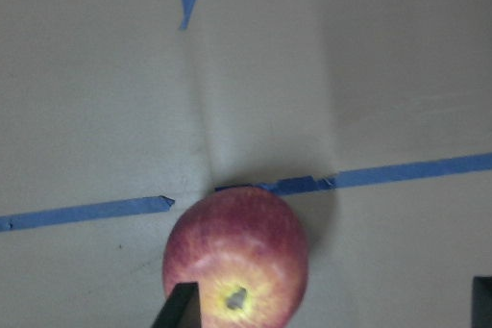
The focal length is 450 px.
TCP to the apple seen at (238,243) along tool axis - 4.6 cm.
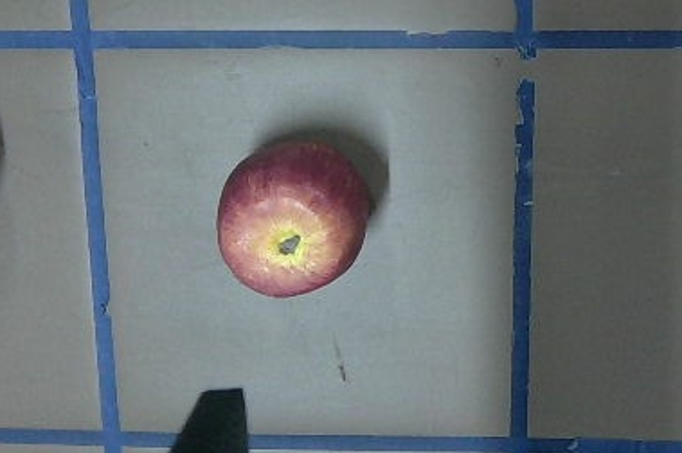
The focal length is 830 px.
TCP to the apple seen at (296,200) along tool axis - 23.5 cm.
